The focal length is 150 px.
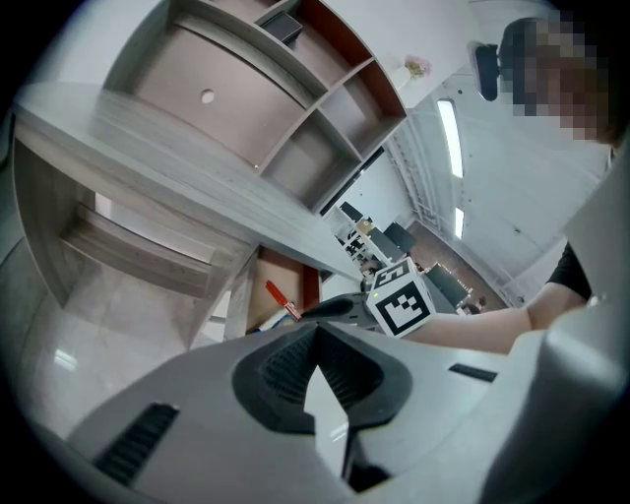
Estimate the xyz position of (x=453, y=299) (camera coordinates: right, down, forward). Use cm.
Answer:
(183.4, 66.9, 154.4)

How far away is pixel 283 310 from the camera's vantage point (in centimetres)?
28.1

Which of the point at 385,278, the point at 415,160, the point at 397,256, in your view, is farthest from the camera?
the point at 415,160

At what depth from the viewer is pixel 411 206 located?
5112mm

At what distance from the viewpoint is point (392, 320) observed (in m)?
0.150

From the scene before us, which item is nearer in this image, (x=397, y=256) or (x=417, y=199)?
(x=397, y=256)

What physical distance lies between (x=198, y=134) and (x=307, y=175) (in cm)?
40.9

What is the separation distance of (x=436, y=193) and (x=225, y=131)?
4.784 meters

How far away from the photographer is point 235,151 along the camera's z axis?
16.08 inches

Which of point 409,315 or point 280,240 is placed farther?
point 280,240

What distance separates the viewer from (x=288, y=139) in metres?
0.440

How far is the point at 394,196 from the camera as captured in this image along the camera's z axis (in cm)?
458.3

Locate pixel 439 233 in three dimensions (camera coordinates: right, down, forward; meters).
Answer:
(4.703, -0.651, 4.796)

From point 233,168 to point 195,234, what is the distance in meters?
0.184

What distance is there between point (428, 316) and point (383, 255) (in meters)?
2.530

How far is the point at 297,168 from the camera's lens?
522 millimetres

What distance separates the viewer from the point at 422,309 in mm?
140

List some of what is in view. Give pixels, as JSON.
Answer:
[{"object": "red pen", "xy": [278, 299]}]
